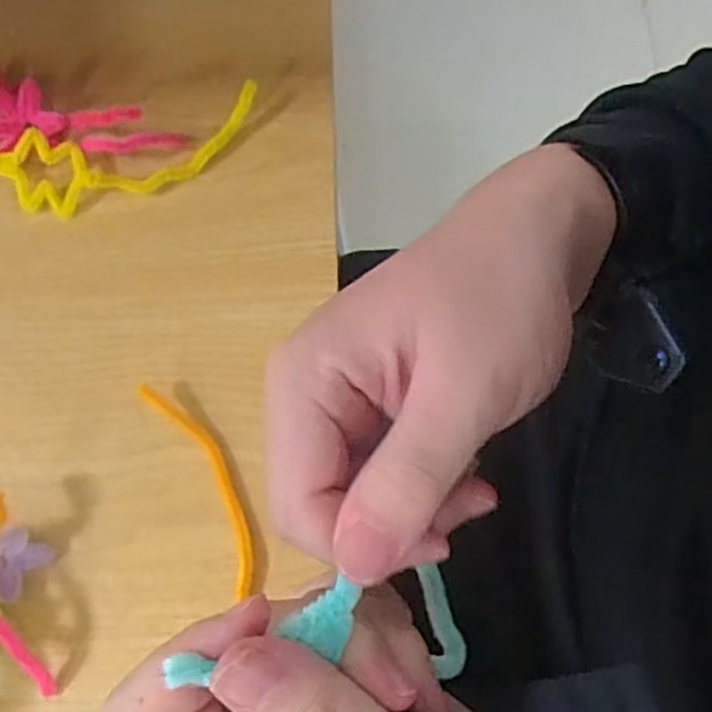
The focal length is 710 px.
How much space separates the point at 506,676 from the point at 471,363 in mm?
309

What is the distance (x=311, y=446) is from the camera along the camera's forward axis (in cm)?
17.5

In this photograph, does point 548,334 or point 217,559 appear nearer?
point 548,334

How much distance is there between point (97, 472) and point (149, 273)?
0.338ft

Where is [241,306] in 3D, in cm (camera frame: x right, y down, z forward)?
(-5.8, -2.5, 36.2)

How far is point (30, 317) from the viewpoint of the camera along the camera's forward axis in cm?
36.8

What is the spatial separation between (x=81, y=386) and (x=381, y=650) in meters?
0.241

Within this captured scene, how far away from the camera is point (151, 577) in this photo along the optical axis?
0.330 metres

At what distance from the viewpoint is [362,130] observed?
5.138 ft

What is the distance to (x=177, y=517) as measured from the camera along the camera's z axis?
33.7 centimetres

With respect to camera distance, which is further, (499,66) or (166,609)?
(499,66)

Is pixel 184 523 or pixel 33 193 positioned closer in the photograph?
pixel 184 523

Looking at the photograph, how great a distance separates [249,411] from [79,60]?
0.224m

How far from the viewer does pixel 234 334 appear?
359 millimetres

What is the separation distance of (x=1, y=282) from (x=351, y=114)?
4.208 feet

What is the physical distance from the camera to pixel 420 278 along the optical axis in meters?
0.195

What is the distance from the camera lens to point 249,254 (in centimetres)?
36.8

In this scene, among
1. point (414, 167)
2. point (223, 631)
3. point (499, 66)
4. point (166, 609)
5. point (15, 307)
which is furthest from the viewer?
point (414, 167)

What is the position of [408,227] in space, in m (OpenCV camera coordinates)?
(0.126, -0.309, 1.717)

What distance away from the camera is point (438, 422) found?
17.1 centimetres

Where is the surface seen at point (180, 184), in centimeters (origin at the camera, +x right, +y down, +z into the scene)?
(-9.3, -9.0, 37.9)

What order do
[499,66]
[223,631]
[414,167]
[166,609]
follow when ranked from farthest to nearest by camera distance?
[414,167] > [499,66] > [166,609] > [223,631]

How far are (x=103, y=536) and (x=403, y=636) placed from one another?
20.4 centimetres
